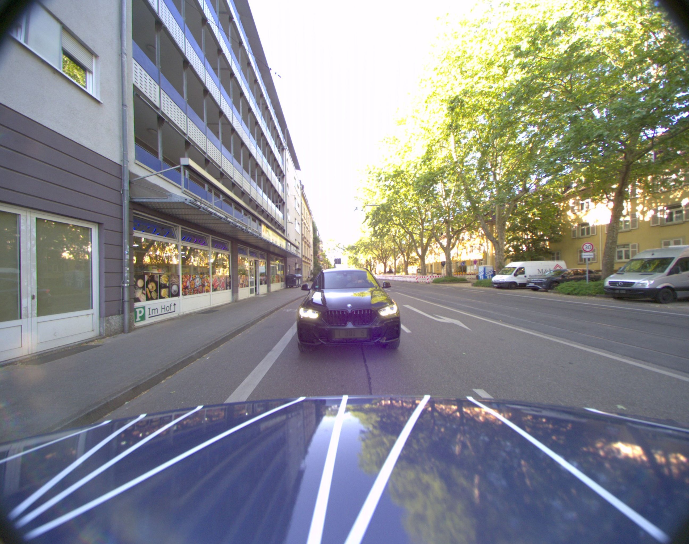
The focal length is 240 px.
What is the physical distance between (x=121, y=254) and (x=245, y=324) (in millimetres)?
3535

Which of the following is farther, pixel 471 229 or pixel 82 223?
pixel 471 229

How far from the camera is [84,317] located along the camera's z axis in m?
4.92

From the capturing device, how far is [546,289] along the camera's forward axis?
1729 centimetres

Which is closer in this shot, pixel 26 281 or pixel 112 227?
pixel 26 281

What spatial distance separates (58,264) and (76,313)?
39.2 inches

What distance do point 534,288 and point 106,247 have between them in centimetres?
2296

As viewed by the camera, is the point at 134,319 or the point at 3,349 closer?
the point at 3,349

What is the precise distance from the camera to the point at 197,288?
29.4 ft

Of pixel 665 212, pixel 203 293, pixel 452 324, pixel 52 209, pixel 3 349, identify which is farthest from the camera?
pixel 665 212

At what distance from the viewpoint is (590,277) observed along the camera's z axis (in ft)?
56.4

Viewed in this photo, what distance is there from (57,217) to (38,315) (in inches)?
69.0

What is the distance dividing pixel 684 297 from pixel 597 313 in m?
6.27

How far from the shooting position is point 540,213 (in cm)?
2818

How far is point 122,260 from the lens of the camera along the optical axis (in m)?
5.54

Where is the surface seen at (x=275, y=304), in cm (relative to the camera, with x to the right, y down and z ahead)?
(-364, 154, 1248)

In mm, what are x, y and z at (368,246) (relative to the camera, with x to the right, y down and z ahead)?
(6980, -8466, 73587)

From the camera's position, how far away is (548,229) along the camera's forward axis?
27.3m

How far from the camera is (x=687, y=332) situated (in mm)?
6018

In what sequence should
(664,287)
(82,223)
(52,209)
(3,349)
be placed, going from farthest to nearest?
(664,287) > (82,223) > (52,209) > (3,349)

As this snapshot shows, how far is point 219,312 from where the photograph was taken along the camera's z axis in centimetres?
982

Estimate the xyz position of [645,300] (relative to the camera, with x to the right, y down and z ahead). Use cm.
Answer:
(1564, 136, 1263)

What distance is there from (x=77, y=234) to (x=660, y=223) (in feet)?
119
